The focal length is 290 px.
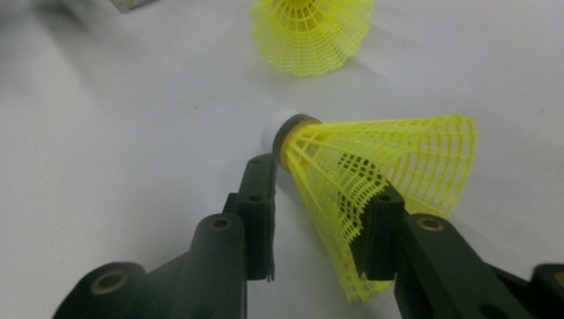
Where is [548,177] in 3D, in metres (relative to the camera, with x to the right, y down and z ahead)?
(0.113, 0.008, 0.122)

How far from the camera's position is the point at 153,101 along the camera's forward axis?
182mm

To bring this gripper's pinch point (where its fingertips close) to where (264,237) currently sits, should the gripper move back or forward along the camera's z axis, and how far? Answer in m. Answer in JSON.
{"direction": "back", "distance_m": 0.039}

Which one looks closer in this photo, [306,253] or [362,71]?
[306,253]

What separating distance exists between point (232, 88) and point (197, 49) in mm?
53

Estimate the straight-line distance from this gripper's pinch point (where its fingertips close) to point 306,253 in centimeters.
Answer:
3.3

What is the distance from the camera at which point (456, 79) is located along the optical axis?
0.159 meters

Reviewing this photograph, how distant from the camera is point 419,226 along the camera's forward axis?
0.221 feet

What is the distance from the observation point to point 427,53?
17.3 cm

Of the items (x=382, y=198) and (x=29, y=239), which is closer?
(x=382, y=198)

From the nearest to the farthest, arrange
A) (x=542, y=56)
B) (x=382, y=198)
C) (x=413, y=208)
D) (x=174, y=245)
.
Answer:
(x=382, y=198) → (x=413, y=208) → (x=174, y=245) → (x=542, y=56)

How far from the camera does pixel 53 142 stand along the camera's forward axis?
175 mm

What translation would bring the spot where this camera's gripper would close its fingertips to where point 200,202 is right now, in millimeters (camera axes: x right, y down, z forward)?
(-48, 14, 26)

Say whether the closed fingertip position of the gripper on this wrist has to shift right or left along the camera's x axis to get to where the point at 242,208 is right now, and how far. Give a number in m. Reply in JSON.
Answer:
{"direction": "left", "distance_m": 0.019}

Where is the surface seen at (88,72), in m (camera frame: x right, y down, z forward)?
(-0.142, -0.064, 0.210)

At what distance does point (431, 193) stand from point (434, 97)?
0.061 meters

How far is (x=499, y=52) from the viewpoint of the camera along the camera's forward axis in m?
0.166

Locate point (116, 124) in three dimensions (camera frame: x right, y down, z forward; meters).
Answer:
(-0.101, -0.021, 0.176)

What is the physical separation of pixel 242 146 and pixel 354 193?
8.7 centimetres

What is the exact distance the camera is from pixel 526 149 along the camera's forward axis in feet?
0.429

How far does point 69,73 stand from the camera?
21.3cm

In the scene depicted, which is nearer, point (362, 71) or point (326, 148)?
point (326, 148)

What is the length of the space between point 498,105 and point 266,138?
123 millimetres

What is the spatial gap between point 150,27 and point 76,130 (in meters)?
0.107

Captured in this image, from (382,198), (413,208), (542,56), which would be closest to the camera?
(382,198)

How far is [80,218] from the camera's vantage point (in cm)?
14.3

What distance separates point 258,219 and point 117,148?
130 millimetres
